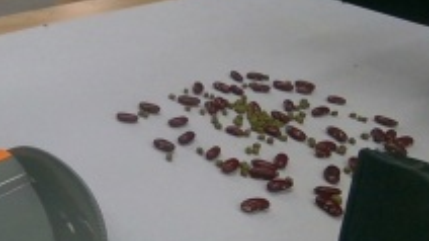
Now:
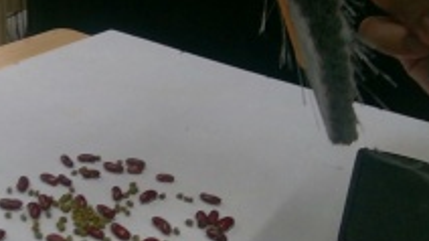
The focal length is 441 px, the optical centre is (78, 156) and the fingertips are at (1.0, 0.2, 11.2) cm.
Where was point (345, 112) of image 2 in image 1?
out of view
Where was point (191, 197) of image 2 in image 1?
[365, 117]
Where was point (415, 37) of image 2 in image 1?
out of view
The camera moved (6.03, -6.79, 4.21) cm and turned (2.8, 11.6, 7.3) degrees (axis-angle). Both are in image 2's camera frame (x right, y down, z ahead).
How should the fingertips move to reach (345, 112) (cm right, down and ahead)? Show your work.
Same point in image 1: out of view, so can't triangulate
Depth ~ 18.0 cm
Right of the camera = (x - centre x) * depth / focal length = (345 - 78) * 18.0 / 441 = 10.9 cm
Down from the camera = (y - centre y) * depth / focal length = (112 - 156) * 18.0 / 441 = -1.8 cm
Offset = (right, down, depth) - fingertips = (10.9, -1.8, 18.0) - (1.0, 0.2, 11.2) = (9.9, -2.0, 6.8) cm
Would closing now pinch that exact spot? no
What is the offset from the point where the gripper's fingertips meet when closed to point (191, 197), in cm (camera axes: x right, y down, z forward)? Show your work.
Same point in image 1: (365, 117)
Lens distortion: small
Without the rotation = (365, 117) rotated by (-2.8, -11.6, -7.3) degrees = (246, 114)
Parallax in y = 114 - 197 = -83 px
Pixels from centre = 114 - 156 = -42 px
Depth = (focal length * move down - pixels from centre * move ahead) / parallax = (441 * (-6.79) - (-42) * 4.21) / (-83) = (-2994.39 - (-176.82)) / (-83) = -2817.57 / (-83) = 33.9 cm
Right of the camera = (x - centre x) * depth / focal length = (191 - 78) * 33.9 / 441 = 8.7 cm
Down from the camera = (y - centre y) * depth / focal length = (197 - 156) * 33.9 / 441 = 3.2 cm
Offset = (right, down, depth) - fingertips = (8.7, 3.2, 33.9) - (1.0, 0.2, 11.2) = (7.7, 3.0, 22.7) cm
Would closing now pinch that exact spot? no
